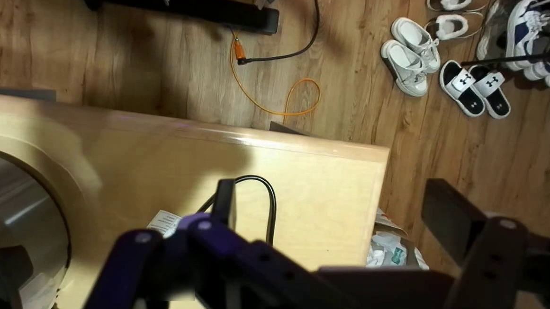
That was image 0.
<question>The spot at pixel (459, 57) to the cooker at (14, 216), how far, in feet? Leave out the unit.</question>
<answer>5.1</answer>
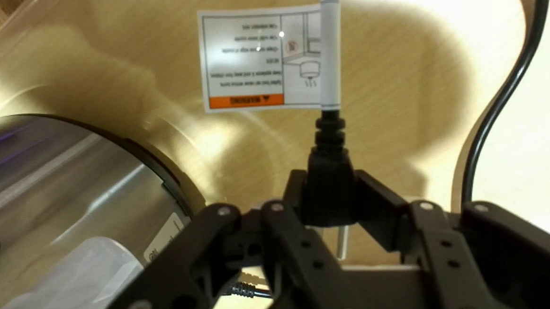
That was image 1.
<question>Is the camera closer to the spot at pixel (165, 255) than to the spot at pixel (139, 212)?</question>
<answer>Yes.</answer>
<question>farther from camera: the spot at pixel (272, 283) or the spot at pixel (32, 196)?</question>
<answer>spot at pixel (32, 196)</answer>
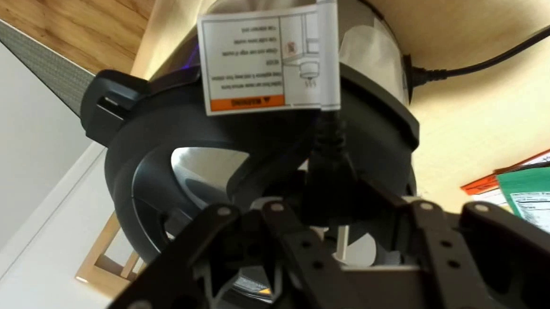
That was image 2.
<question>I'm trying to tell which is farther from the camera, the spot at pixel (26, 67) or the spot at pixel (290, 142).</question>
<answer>spot at pixel (26, 67)</answer>
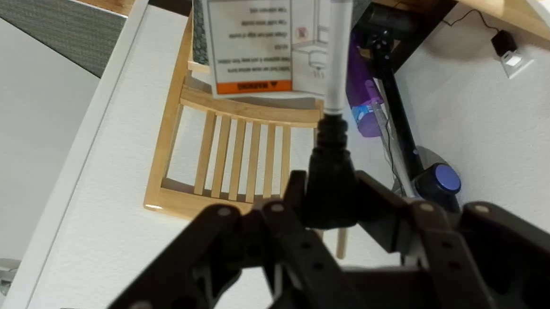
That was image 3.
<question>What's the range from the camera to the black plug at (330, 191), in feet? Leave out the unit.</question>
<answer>0.5</answer>
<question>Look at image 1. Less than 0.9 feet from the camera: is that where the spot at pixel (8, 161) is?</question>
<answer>Yes.</answer>
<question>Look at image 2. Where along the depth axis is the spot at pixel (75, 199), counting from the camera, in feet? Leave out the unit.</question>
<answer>3.6</answer>
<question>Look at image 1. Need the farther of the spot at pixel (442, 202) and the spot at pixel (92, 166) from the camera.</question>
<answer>spot at pixel (442, 202)</answer>
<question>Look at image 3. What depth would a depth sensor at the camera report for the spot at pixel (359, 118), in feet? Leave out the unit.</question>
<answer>4.1</answer>
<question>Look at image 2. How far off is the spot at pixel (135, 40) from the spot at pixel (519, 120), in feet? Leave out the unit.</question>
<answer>4.6</answer>
